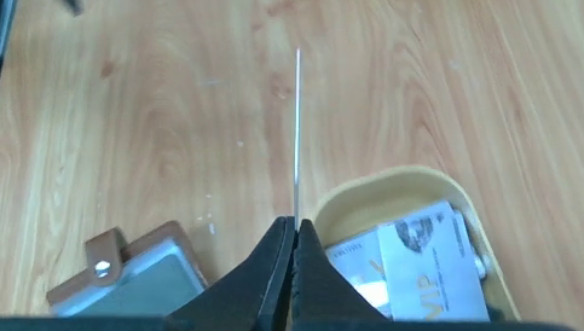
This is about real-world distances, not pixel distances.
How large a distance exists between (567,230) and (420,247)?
97 mm

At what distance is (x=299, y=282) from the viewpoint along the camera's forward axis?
96 mm

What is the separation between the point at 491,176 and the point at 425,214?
0.060m

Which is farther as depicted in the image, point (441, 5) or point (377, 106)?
point (441, 5)

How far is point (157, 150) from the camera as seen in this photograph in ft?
1.391

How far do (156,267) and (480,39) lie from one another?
0.973 ft

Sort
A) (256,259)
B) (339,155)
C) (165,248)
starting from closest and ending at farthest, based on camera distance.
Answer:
(256,259) < (165,248) < (339,155)

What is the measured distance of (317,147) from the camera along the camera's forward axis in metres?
0.392

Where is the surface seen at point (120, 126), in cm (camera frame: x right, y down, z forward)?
(-14.4, -3.3, 44.4)

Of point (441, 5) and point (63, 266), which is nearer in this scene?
point (63, 266)

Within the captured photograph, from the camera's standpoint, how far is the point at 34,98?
481mm

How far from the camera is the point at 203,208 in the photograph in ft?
1.281

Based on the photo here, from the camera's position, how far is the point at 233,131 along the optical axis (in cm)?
41.6

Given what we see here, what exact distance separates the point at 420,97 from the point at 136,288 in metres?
0.243

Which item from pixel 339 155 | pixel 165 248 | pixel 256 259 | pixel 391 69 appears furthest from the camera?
pixel 391 69

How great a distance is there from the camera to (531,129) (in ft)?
1.185

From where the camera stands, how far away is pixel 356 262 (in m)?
0.329

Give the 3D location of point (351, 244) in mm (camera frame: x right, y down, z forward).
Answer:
(39, 51, 337)

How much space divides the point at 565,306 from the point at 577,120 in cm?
13.3

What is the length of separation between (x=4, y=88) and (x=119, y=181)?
0.175 m

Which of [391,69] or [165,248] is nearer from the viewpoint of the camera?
[165,248]

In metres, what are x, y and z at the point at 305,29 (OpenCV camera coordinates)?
(0.012, -0.117, 0.449)

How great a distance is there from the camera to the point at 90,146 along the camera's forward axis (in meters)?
0.441
